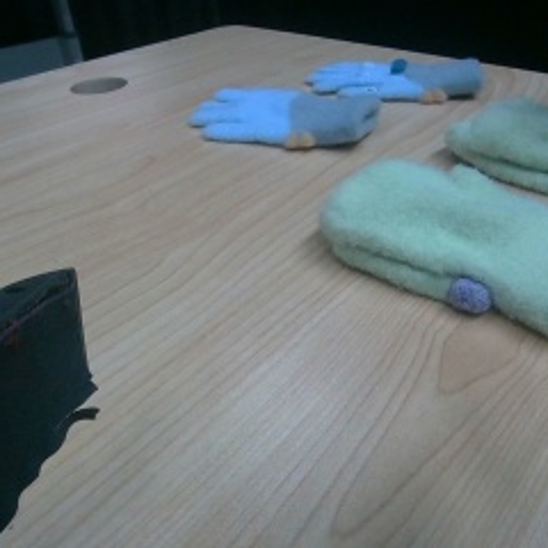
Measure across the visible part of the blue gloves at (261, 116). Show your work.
True size: about 13.0 cm
Edges: (193, 112), (375, 124)
Apparent size = sqrt((375 - 193)^2 + (124 - 112)^2) = 182 px
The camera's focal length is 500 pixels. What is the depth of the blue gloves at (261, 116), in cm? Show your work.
Distance = focal length * true size / apparent size = 500 * 13.0 / 182 = 35.7 cm
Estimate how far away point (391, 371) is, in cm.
16.7
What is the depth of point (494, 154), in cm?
27.4
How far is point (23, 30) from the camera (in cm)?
159.4
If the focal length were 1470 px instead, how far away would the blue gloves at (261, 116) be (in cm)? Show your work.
Distance = focal length * true size / apparent size = 1470 * 13.0 / 182 = 105.0 cm
